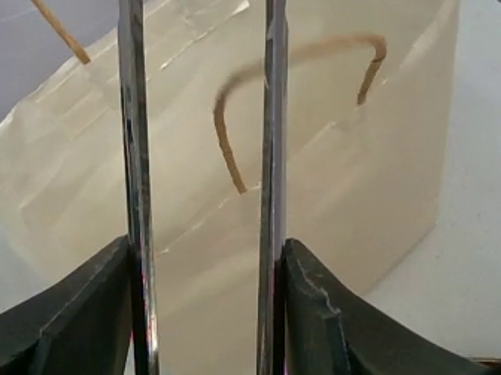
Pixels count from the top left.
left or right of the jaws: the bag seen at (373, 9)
right

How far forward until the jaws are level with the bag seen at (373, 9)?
~248 mm

